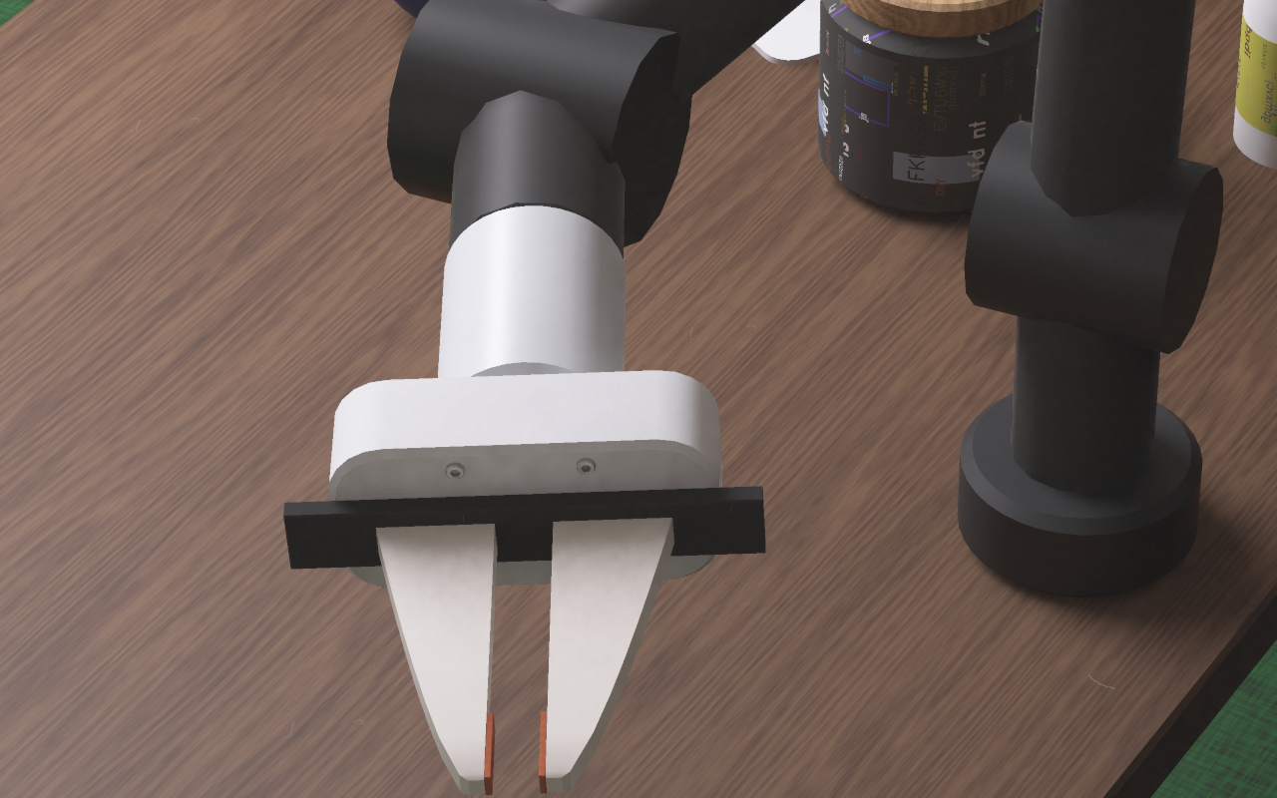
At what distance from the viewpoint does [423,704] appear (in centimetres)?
123.4

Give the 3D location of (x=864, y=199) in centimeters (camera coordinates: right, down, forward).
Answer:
(8.5, -7.5, 184.8)

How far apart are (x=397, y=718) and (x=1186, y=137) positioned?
43.7cm

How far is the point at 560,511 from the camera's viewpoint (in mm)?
1272

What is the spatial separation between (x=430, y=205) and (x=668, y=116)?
0.445m

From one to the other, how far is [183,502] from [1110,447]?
0.325 meters

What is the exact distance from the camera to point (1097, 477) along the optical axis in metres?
1.652

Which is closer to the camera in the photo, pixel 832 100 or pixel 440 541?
pixel 440 541

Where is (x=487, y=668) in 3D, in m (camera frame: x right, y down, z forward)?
(-0.038, 0.068, 1.236)

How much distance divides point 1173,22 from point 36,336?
462mm

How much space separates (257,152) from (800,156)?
8.17 inches

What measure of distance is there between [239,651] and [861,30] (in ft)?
1.123

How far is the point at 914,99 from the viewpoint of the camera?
180.1cm

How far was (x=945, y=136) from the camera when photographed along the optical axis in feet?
5.936

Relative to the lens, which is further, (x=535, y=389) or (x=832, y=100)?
(x=832, y=100)

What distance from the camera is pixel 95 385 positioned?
176.3cm

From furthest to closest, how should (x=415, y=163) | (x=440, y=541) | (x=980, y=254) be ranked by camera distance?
(x=980, y=254)
(x=415, y=163)
(x=440, y=541)

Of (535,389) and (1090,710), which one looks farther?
(1090,710)

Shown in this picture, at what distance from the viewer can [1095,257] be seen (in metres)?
1.587

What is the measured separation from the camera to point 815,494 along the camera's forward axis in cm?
171.2

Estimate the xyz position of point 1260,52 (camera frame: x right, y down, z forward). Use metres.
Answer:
(0.233, -0.130, 1.835)

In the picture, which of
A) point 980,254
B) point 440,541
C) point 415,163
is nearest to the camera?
point 440,541

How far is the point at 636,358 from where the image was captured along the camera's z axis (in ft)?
5.817
